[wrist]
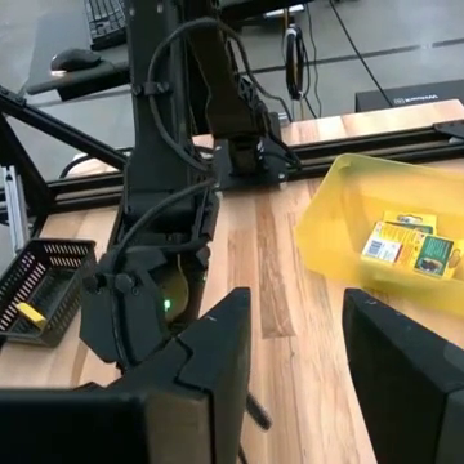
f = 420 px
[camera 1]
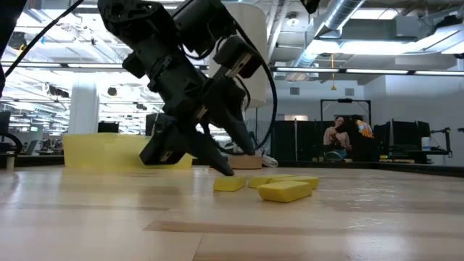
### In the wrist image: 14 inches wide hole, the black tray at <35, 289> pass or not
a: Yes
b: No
a

